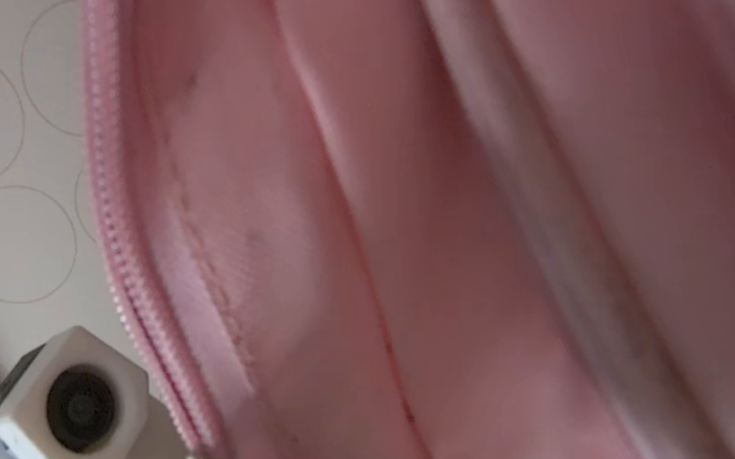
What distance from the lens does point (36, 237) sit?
1.622 feet

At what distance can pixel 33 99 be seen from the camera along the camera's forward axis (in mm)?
470

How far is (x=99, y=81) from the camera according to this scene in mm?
66

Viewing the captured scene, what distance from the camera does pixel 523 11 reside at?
7.2 centimetres

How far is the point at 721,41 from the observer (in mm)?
69

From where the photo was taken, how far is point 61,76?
47.7 cm
